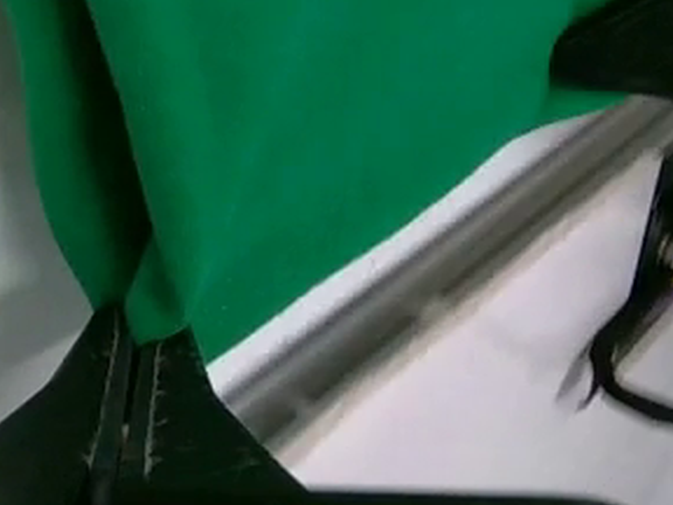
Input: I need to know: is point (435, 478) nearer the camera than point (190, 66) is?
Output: No.
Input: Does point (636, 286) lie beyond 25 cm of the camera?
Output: Yes.
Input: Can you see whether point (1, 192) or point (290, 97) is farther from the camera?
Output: Point (290, 97).
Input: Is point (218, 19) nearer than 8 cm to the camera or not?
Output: No.
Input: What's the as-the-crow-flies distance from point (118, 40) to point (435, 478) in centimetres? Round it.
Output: 24 cm.
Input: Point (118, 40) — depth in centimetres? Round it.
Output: 14 cm.
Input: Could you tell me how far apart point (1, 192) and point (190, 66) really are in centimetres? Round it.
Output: 4 cm.
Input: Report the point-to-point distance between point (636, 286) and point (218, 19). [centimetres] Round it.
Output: 32 cm.
